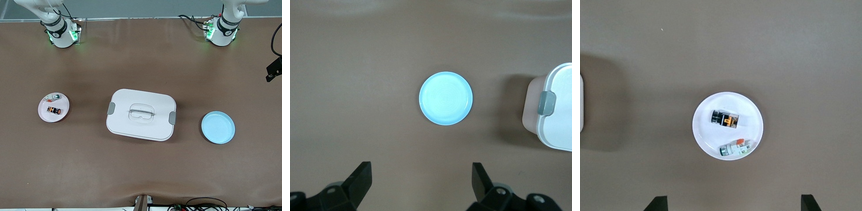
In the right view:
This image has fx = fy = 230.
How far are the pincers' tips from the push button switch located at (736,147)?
425 millimeters
